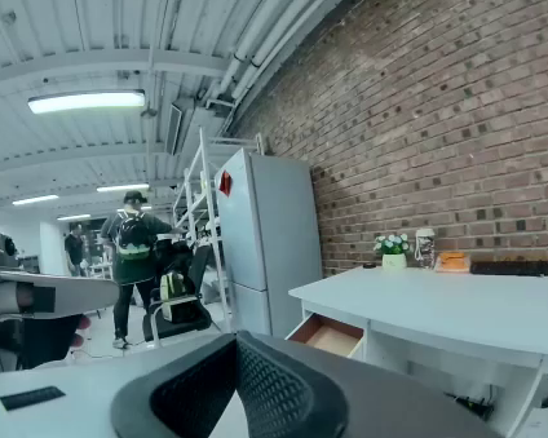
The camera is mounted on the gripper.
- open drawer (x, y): [326, 336]
